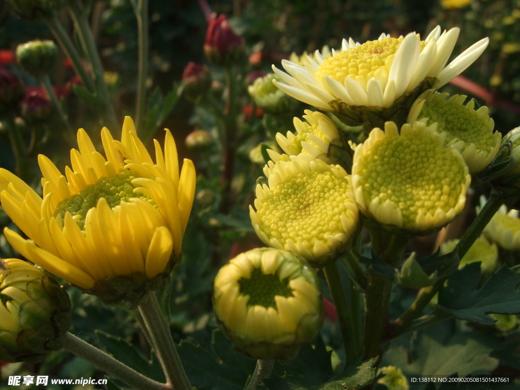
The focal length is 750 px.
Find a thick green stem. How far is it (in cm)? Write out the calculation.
Position in the image: (461, 252)
Edges: (393, 336), (498, 199)
Size in the image = sqrt((498 - 393)^2 + (336 - 199)^2) = 173 px
Actual size: about 3.7 cm
Distance = focal length * actual size / size in the image = 750 * 3.7 / 173 = 16.0 cm
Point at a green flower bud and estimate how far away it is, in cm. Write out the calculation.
Position in the image: (268, 303)
Edges: (234, 258), (300, 346)
Size in the image = sqrt((300 - 234)^2 + (346 - 258)^2) = 110 px
Actual size: about 2.0 cm
Distance = focal length * actual size / size in the image = 750 * 2.0 / 110 = 13.6 cm
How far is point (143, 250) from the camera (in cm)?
14.0
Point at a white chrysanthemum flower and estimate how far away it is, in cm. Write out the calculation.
Position in the image: (376, 69)
Edges: (281, 88), (485, 47)
Size in the image = sqrt((485 - 281)^2 + (88 - 47)^2) = 208 px
Actual size: about 4.1 cm
Distance = focal length * actual size / size in the image = 750 * 4.1 / 208 = 14.8 cm
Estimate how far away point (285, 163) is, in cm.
15.2
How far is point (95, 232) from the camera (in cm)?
13.7
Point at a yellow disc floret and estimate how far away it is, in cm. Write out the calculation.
Position in the image: (409, 178)
Edges: (354, 154), (463, 201)
Size in the image = sqrt((463 - 354)^2 + (201 - 154)^2) = 119 px
Actual size: about 2.2 cm
Distance = focal length * actual size / size in the image = 750 * 2.2 / 119 = 13.9 cm
